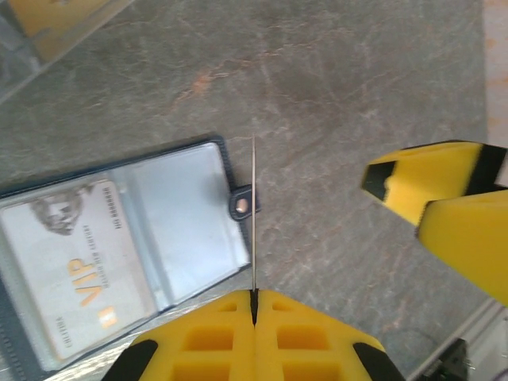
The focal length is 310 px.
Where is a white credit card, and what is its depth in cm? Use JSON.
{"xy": [69, 238], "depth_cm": 16.8}
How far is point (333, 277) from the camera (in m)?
0.311
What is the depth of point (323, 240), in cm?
30.0
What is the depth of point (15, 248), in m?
0.156
